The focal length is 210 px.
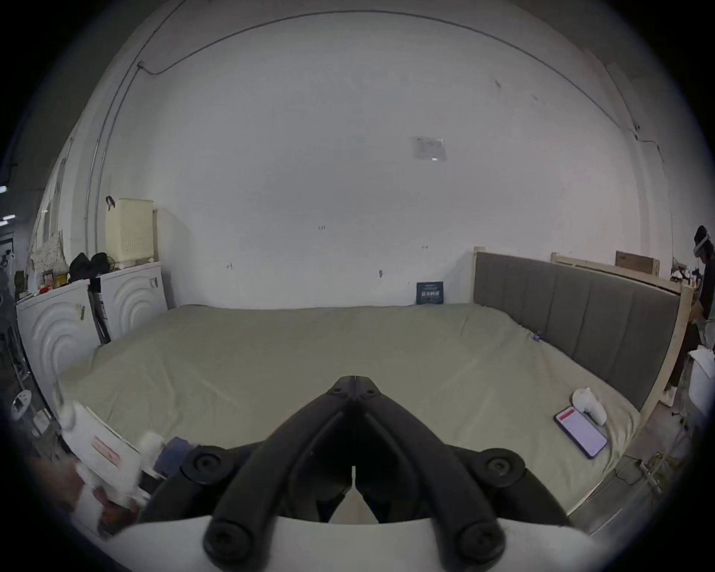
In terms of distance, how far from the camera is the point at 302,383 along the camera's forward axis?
1.688ft

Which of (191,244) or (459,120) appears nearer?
(459,120)

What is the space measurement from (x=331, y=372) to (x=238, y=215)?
114.4 cm

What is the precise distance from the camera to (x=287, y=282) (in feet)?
4.081

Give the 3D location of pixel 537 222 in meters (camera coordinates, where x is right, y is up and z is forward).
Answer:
(1.342, 0.477, 1.152)

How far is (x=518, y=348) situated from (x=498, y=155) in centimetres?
129.6

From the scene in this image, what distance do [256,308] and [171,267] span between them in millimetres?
830

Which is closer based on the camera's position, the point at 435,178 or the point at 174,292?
the point at 435,178

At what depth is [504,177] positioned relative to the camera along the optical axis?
3.604 feet

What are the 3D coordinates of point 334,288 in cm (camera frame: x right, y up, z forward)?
(-13.4, -0.9, 125.1)

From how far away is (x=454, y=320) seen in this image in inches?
35.15

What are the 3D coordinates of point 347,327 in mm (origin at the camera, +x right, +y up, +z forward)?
(-42, -178, 898)

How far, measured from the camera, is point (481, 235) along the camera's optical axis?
118.5 cm

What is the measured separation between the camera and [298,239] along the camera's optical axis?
1197mm

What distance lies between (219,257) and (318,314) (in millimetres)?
799

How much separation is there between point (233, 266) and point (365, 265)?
0.853 m

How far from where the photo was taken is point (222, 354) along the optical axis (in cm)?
63.0

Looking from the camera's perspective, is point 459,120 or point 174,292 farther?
point 174,292

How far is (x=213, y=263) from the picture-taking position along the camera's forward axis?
48.02 inches

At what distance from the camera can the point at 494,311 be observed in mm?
882
